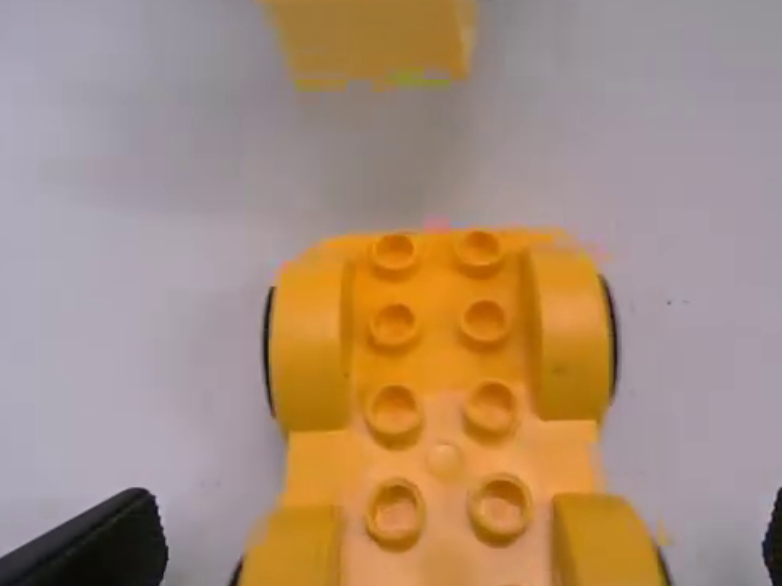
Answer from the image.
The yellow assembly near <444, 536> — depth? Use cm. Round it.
Around 9 cm

